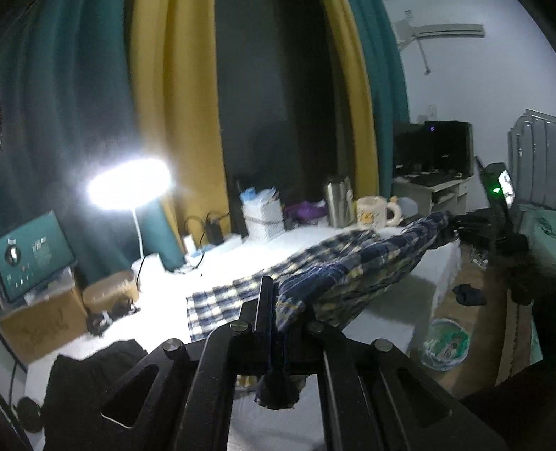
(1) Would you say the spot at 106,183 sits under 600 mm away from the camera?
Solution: yes
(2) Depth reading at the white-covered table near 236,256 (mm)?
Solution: 634 mm
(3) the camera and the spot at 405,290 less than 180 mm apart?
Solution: no
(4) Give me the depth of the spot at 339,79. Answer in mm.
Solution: 821 mm
